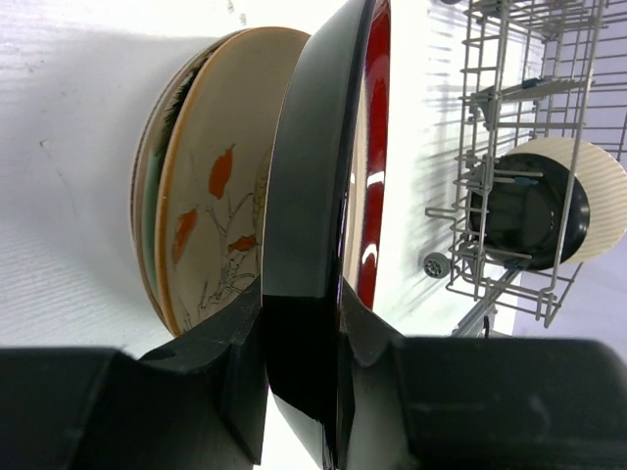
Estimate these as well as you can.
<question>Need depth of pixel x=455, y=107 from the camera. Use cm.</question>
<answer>50.5 cm</answer>
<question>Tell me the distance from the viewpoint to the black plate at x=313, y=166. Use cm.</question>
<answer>10.3 cm</answer>
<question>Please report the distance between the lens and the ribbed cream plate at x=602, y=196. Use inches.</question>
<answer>18.5 in</answer>
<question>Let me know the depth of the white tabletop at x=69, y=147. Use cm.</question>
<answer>18.7 cm</answer>
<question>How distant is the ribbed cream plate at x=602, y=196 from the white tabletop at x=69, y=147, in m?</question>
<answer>0.556 m</answer>
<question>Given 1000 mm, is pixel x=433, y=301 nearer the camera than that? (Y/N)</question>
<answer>Y</answer>
